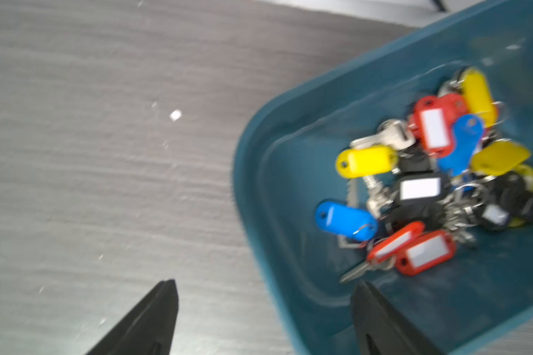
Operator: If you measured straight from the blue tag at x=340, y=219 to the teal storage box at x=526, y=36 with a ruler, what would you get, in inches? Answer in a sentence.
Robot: The blue tag at x=340, y=219 and the teal storage box at x=526, y=36 are 7.6 in apart.
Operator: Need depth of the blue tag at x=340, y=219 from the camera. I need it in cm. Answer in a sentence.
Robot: The blue tag at x=340, y=219 has a depth from the camera of 19.4 cm.
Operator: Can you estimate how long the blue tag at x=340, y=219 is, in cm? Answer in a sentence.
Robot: In the real world, the longest dimension of the blue tag at x=340, y=219 is about 5.2 cm.
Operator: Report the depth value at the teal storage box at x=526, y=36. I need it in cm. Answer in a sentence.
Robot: Looking through the camera, the teal storage box at x=526, y=36 is about 17.8 cm away.
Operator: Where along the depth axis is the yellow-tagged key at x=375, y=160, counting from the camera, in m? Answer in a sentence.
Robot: The estimated depth of the yellow-tagged key at x=375, y=160 from the camera is 0.198 m.
